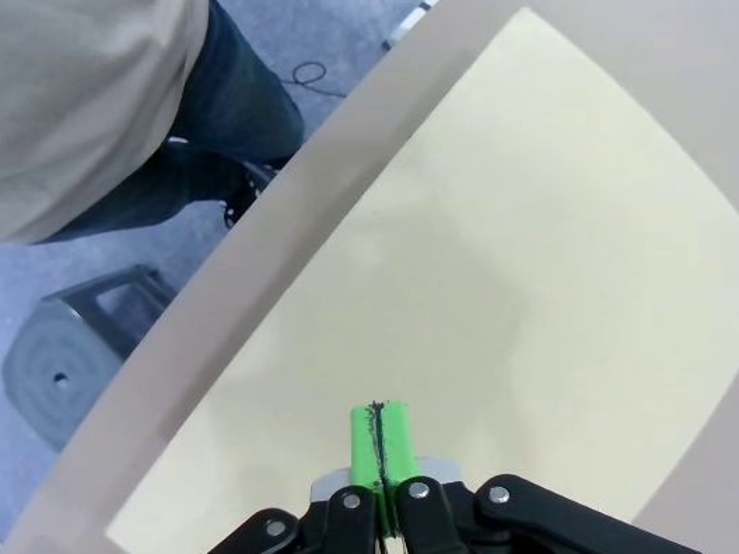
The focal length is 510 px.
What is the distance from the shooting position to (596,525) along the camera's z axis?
8.1 centimetres

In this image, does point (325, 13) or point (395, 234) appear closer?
point (395, 234)

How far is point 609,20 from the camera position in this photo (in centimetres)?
33.2

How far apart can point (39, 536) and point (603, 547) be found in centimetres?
44.6

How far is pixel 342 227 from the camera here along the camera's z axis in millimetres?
208

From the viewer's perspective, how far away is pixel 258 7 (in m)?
1.181

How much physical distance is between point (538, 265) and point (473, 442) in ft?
0.272

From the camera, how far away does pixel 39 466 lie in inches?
48.10

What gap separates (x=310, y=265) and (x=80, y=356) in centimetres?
78.8

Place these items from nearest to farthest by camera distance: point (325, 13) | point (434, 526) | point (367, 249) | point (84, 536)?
point (434, 526) < point (367, 249) < point (84, 536) < point (325, 13)

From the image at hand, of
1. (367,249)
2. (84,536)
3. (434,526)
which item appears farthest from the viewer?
(84,536)

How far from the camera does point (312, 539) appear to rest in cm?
9.2

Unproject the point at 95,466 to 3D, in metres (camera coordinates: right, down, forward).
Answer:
(-0.206, 0.145, 0.329)

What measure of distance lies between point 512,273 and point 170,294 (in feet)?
3.779

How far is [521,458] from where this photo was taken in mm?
216

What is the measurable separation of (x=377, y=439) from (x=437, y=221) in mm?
111

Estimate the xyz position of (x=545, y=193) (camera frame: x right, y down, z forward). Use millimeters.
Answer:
(77, -36, 212)

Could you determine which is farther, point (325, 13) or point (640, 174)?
point (325, 13)

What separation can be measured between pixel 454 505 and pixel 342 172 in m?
0.259

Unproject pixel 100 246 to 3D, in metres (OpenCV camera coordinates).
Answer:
(-0.714, -0.080, 1.219)

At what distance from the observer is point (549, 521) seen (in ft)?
0.281

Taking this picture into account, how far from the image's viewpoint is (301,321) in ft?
0.686

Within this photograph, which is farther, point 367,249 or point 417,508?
point 367,249
